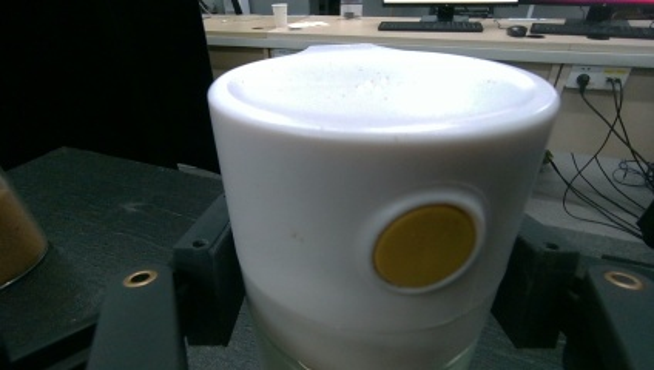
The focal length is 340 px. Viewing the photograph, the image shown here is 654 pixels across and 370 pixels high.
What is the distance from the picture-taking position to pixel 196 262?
7.2cm

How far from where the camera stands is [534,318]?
7.4 cm

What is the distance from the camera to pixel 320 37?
1472mm

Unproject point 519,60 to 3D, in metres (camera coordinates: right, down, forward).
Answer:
(0.710, -0.458, 1.228)

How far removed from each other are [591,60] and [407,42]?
2.114ft

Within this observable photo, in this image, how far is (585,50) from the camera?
116.3 cm

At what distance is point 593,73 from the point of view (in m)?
1.181

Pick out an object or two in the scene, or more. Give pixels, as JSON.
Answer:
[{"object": "container", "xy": [370, 154]}, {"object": "round yellow disc", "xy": [424, 245]}]

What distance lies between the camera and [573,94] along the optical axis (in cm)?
123.8

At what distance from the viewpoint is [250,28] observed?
64.50 inches

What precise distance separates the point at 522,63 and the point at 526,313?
1.427 metres

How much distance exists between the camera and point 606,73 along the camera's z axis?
117.0 centimetres

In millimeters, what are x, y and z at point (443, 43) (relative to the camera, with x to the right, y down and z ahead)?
(461, -557, 1318)
